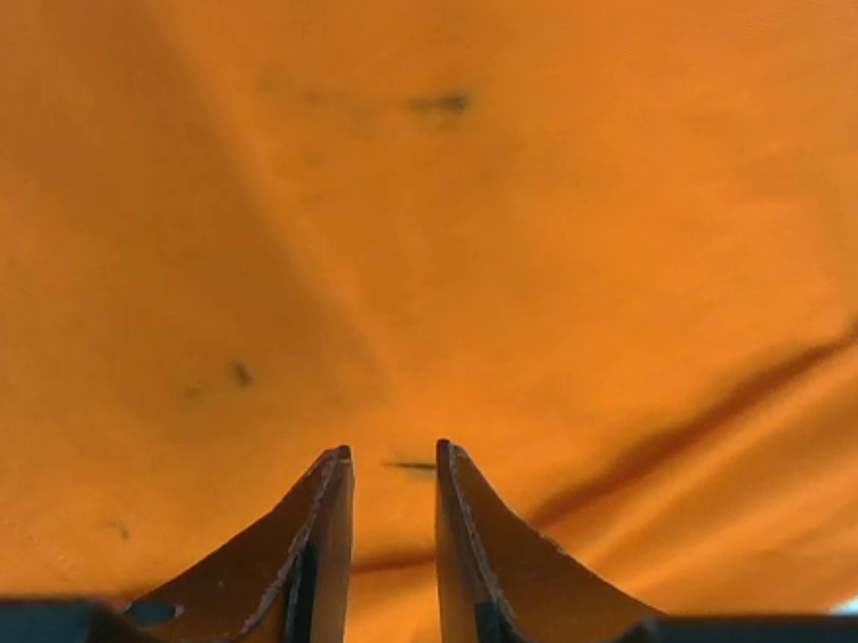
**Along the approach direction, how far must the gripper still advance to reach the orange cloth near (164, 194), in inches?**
around 1.1 in

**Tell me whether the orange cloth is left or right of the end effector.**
left

